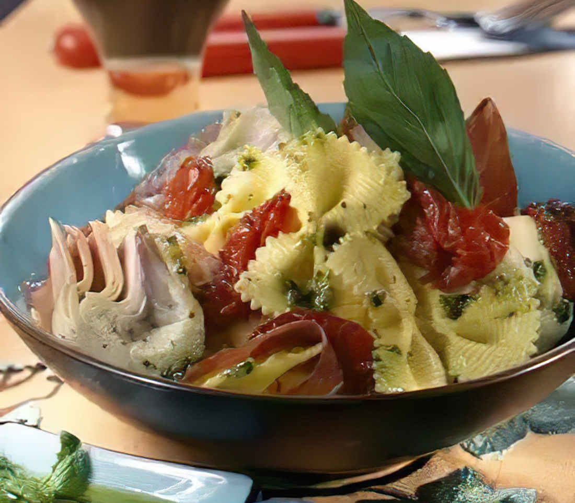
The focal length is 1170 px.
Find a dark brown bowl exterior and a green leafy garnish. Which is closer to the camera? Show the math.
Dark brown bowl exterior: at (302, 418), depth ≈ 32.1 cm
Green leafy garnish: at (284, 89), depth ≈ 39.1 cm
Compare the depths: 32.1 < 39.1
Closer to the camera: dark brown bowl exterior
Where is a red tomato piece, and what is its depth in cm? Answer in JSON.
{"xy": [240, 257], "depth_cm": 38.1}
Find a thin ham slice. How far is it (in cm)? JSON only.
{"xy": [274, 344], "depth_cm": 34.8}
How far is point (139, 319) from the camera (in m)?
0.373
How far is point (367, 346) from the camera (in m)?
0.351
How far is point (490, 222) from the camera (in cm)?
37.9
